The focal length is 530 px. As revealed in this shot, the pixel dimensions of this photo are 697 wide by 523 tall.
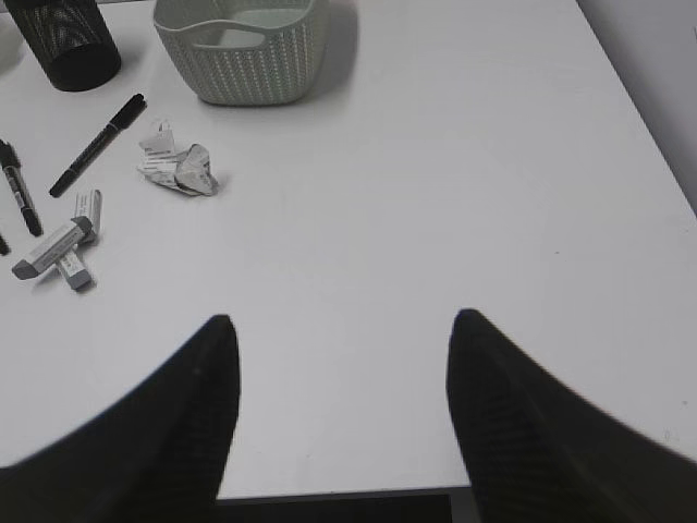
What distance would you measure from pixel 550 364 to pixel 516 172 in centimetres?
17.5

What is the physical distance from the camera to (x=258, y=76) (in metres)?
0.495

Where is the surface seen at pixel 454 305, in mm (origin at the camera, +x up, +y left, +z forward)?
(-46, -75, 385)

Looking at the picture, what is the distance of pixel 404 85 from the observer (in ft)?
1.770

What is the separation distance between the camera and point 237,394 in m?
0.119

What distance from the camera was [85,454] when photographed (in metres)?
0.069

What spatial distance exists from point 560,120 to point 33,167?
1.610 feet

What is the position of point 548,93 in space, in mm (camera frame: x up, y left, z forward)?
(142, -190, 516)

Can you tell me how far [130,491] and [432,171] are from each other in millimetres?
425

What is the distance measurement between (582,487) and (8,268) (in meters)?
0.479

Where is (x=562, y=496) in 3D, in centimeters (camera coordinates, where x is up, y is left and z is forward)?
(-3.1, -2.5, 6.5)

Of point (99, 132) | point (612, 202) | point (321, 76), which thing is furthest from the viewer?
point (321, 76)

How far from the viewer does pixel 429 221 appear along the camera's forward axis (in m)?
0.432

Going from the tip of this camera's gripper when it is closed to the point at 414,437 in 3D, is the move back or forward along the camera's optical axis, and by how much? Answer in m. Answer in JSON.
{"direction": "forward", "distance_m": 0.210}

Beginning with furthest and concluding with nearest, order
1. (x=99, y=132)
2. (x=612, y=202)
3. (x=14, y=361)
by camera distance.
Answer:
(x=99, y=132)
(x=612, y=202)
(x=14, y=361)

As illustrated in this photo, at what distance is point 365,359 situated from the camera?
36.4 centimetres

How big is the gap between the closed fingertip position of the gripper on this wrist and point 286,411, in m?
0.244

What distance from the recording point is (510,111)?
1.655ft

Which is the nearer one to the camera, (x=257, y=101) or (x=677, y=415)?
(x=677, y=415)

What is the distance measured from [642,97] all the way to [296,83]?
334 millimetres

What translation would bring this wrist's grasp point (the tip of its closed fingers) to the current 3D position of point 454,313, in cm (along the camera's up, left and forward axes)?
(-2.6, -7.5, 26.0)

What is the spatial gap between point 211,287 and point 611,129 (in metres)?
0.372

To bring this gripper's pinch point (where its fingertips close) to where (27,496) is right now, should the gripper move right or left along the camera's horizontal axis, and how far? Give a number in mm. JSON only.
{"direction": "left", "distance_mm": 34}

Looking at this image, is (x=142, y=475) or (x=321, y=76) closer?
(x=142, y=475)

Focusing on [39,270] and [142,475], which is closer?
[142,475]

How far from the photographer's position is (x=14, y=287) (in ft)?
1.385

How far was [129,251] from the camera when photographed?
436 millimetres
